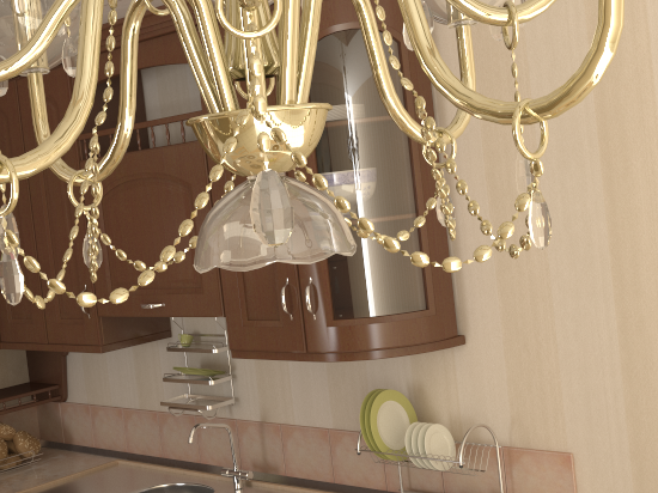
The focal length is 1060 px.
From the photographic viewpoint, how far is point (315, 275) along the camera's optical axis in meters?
2.78

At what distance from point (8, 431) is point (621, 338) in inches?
93.0

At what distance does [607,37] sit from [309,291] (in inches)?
90.4

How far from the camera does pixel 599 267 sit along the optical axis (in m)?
2.58

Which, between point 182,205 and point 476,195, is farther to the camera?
point 182,205

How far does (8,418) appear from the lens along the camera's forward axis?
13.6ft

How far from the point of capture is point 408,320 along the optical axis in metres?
2.75

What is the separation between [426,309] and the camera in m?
2.79

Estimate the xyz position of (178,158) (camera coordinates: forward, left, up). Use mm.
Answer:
(3065, 437, 256)

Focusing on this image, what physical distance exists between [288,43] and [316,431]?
8.90 feet

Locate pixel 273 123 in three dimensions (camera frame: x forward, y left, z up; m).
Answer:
(0.61, 0.03, 0.07)

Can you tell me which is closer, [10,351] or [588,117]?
[588,117]

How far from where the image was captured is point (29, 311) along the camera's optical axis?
3691mm

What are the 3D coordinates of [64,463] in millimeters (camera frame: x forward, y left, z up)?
(3903, 983, -805)

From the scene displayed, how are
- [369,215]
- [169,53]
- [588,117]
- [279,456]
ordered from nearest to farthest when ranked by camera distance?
[588,117], [369,215], [169,53], [279,456]

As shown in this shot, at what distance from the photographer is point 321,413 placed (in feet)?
10.6

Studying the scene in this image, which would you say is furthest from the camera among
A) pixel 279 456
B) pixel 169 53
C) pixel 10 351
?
pixel 10 351

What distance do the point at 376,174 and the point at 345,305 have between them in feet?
1.15

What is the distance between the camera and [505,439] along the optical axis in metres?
2.81

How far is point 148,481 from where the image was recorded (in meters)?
3.51

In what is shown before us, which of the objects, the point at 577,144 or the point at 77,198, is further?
the point at 77,198

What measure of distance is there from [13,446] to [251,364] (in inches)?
44.5

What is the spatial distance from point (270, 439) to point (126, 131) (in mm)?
2741
